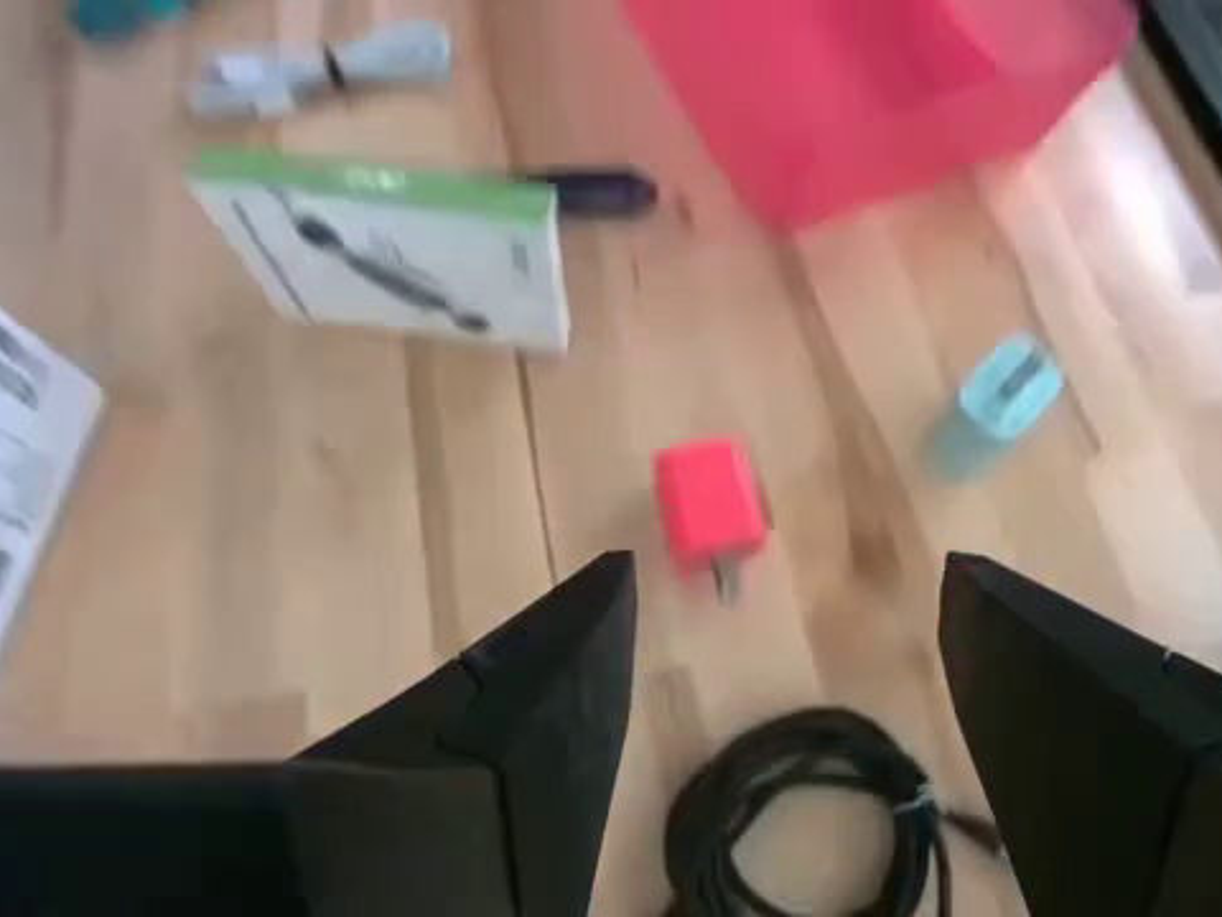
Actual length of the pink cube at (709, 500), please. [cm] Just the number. 6.2
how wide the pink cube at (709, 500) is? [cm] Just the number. 3.7
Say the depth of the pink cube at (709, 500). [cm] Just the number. 28.7
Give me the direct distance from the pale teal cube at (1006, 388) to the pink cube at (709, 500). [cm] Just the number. 11.8
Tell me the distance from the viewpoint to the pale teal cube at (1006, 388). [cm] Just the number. 30.7
